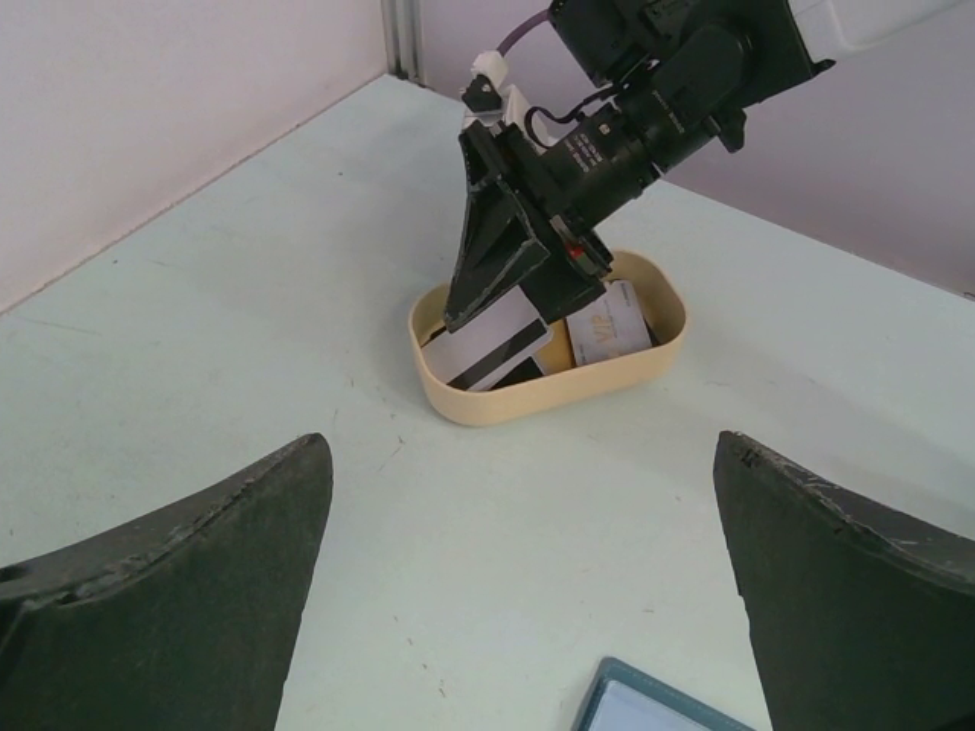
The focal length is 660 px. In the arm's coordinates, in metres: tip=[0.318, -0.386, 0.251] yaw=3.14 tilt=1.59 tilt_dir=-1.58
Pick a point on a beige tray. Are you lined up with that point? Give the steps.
Beige tray: at (491, 407)
Where the gripper would land if lowered straight down: (501, 709)
Offset right in the image: about -0.010 m
Offset up in the image: about 0.168 m
Image right, in the arm's axes = (cos(yaw), sin(yaw)) = (cos(3.14), sin(3.14)) = (-1.000, 0.002)
Image up, in the arm's axes = (-sin(yaw), cos(yaw)) = (-0.002, -1.000)
Move = offset right * image right + offset up * image up = -0.010 * (-1.000, 0.002) + 0.168 * (-0.002, -1.000) = (0.010, -0.168) m
Target = tip + move = (0.318, -0.386) + (0.010, -0.168) = (0.328, -0.554) m
Length of the move = sqrt(0.010^2 + (-0.168)^2) = 0.168 m
Lined up (within 0.02 m)? 0.168 >= 0.02, so no
